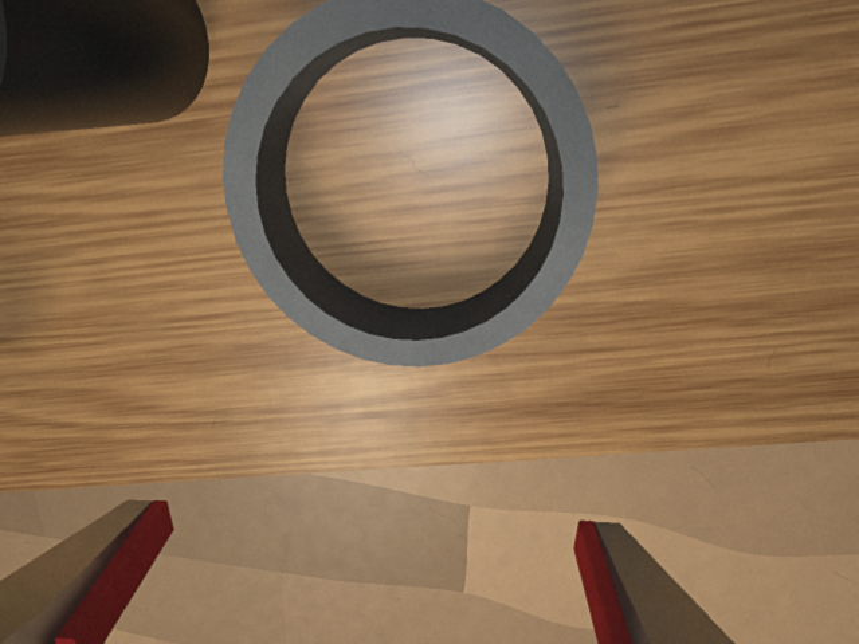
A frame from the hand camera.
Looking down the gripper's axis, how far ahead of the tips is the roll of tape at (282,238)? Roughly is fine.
About 80 millimeters.
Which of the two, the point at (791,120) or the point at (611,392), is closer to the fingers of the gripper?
The point at (611,392).
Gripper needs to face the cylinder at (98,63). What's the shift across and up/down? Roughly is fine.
Left 56 millimeters, up 64 millimeters.
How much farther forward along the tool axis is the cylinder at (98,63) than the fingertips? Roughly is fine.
About 49 millimeters.
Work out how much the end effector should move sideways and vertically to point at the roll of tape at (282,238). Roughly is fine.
Left 35 millimeters, up 22 millimeters.
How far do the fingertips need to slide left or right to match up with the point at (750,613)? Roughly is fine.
Right 137 millimeters.
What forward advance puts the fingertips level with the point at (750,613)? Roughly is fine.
About 90 millimeters.
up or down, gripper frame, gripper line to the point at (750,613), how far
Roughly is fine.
Down 137 millimeters.
